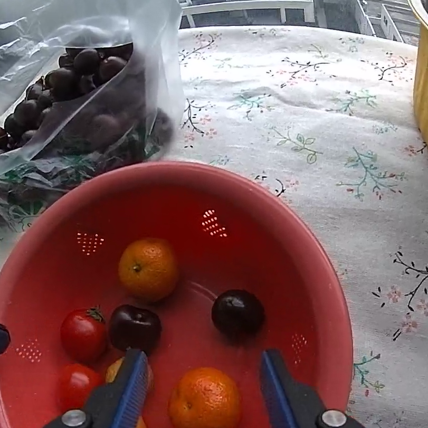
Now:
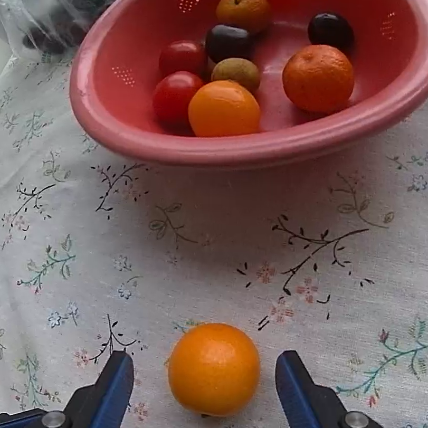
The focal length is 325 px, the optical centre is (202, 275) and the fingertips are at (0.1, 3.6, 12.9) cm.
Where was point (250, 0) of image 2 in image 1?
[152, 268]
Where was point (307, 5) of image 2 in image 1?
[222, 265]
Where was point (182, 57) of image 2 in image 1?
[81, 342]
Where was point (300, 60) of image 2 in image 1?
[182, 404]
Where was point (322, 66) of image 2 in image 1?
[203, 419]
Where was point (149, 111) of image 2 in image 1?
[55, 389]
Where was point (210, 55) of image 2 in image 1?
[110, 340]
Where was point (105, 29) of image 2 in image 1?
[8, 284]
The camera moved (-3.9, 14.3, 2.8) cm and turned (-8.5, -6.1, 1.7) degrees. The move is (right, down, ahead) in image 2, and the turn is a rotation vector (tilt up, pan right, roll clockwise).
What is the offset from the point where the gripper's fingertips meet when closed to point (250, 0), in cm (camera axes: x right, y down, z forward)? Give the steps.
Match in image 1: (152, 268)
Lens distortion: too large to triangulate
Depth ≈ 14.8 cm
Right of the camera ≈ 3.0 cm
Down from the camera ≈ -17.4 cm
From the fingertips = (right, down, depth) - fingertips = (3.0, -17.4, 14.8) - (0.1, 3.6, 12.9) = (2.9, -21.0, 1.9) cm
Would closing now pinch that exact spot? no
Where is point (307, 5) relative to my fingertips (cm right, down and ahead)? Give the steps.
Match in image 1: (222, 265)
Lens distortion: too large to triangulate
Depth ≈ 14.9 cm
Right of the camera ≈ 6.9 cm
Down from the camera ≈ -17.7 cm
From the fingertips = (right, down, depth) - fingertips = (6.9, -17.7, 14.9) - (0.1, 3.6, 12.9) = (6.8, -21.3, 2.0) cm
Would closing now pinch that exact spot? no
